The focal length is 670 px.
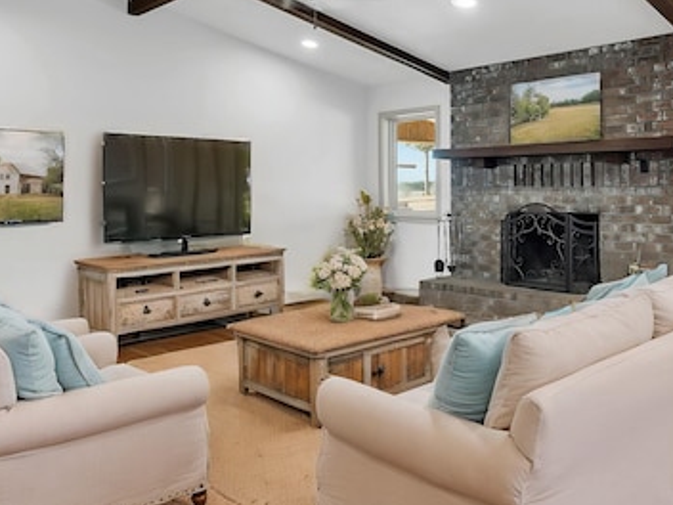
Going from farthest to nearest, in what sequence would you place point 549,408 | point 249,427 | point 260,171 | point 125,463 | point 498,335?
point 260,171
point 249,427
point 125,463
point 498,335
point 549,408

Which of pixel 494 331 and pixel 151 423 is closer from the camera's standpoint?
pixel 494 331

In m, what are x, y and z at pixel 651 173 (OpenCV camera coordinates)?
(2.53, -0.63, 5.12)

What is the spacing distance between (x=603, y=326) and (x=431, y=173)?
528cm

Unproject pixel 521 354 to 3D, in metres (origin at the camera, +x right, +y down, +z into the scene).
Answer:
(0.49, 0.27, 1.77)

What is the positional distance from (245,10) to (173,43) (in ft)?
2.55

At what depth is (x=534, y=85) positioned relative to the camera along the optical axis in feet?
19.2

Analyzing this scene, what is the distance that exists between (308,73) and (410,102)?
1.14 metres

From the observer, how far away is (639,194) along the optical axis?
17.1 ft

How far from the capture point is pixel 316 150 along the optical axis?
7.16 meters

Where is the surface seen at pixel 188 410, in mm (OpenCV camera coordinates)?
(-536, 572, 2567)

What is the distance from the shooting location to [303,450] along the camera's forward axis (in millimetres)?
3302

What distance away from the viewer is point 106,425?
2.38m

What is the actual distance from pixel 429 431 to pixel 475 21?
4.26m

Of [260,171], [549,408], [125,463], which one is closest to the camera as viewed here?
[549,408]

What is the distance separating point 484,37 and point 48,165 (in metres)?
3.75

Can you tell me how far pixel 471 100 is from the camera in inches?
254

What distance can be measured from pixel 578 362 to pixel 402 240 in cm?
557

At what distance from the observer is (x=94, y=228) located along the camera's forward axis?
5750 millimetres

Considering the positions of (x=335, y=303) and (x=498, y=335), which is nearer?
(x=498, y=335)

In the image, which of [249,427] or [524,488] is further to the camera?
[249,427]

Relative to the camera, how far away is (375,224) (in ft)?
23.6

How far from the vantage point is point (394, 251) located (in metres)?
7.52
